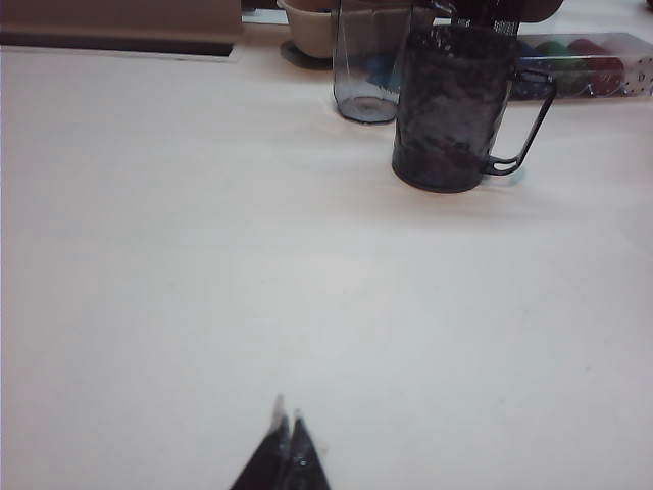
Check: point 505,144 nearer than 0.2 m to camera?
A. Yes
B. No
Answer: B
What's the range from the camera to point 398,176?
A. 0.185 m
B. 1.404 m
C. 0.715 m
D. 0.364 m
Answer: D
